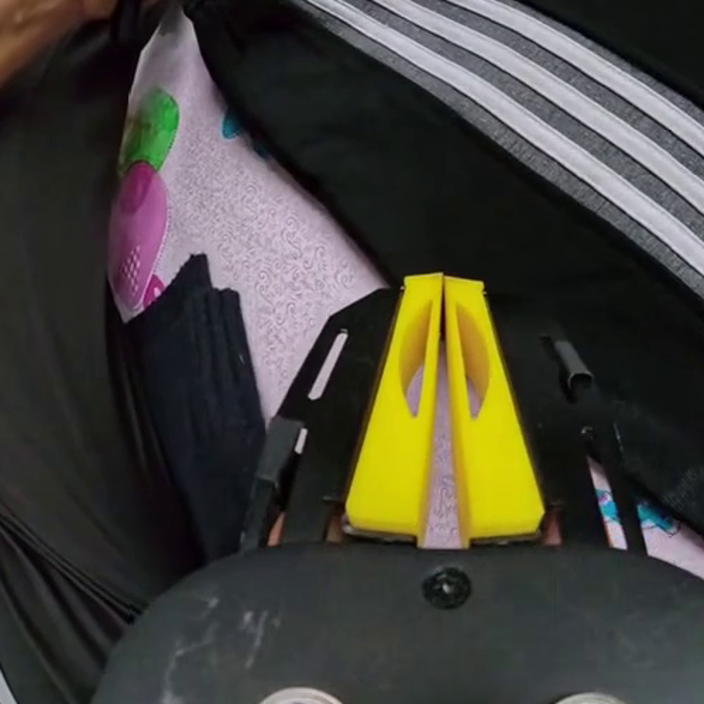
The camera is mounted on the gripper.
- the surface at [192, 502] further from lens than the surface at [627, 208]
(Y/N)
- Y.
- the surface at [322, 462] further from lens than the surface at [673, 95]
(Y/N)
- N.
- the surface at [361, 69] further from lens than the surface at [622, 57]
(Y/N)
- Y.
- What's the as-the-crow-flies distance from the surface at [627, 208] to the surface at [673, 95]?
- About 2.2 in.
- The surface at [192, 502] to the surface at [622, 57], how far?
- About 13.8 in.
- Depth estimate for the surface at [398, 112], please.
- About 6.4 in.
